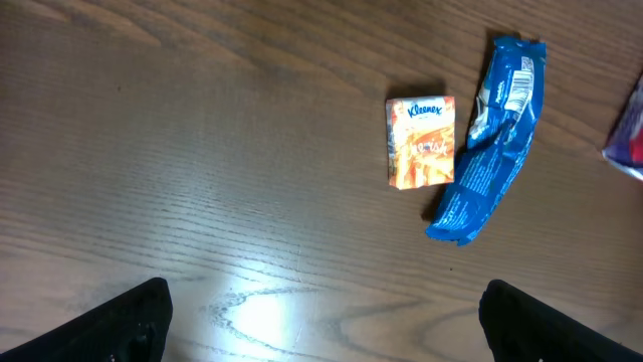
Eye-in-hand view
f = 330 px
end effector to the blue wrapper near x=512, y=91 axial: 208 millimeters.
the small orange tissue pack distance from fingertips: 202 millimeters.
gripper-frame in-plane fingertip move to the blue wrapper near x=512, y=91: Right 159 millimeters / up 21 millimeters.
